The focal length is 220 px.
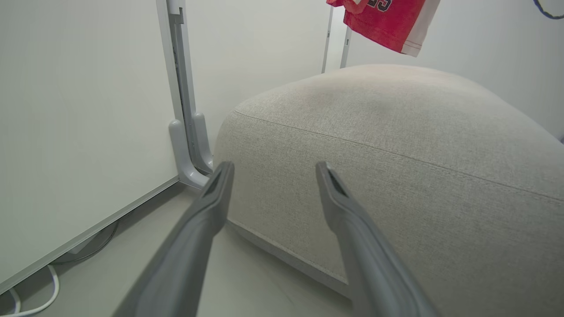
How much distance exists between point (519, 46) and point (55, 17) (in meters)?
1.43

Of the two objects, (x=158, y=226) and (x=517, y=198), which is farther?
(x=158, y=226)

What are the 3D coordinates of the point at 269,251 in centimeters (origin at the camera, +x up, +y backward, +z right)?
(-20.9, -44.9, -2.5)

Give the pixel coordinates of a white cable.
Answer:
(57, 286)

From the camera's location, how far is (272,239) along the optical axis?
1.300ft

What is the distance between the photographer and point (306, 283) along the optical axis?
461 millimetres

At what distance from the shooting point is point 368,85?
1.373 feet

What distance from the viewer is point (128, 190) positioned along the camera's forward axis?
512 millimetres

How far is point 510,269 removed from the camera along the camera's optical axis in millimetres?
209

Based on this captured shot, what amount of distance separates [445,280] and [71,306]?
636mm

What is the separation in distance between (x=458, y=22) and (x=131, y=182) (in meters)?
1.36

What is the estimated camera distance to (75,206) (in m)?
0.42

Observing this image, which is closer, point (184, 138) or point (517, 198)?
point (517, 198)

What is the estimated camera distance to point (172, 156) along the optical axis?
0.61m

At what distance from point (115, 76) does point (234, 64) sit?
370 mm

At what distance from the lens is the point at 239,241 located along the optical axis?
545mm

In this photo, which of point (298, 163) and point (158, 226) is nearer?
point (298, 163)

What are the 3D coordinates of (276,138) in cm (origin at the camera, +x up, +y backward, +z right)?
(2.0, -32.8, -0.8)
